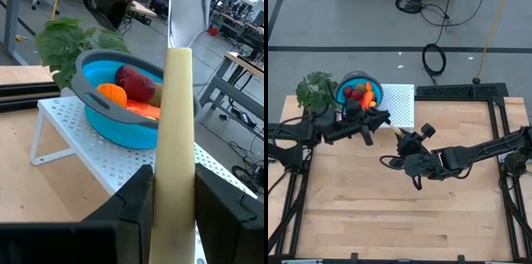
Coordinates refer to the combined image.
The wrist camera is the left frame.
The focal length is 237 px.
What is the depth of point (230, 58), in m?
2.62
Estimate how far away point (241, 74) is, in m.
2.92
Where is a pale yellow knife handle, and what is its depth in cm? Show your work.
Location: (174, 139)
Endpoints: (156, 155), (194, 156)
Apparent span = sqrt((194 - 156)^2 + (156 - 155)^2) = 38 px
Actual span: about 1.5 cm
Distance = focal length * actual span / apparent span = 237 * 1.5 / 38 = 9.4 cm
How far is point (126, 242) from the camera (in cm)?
4.3
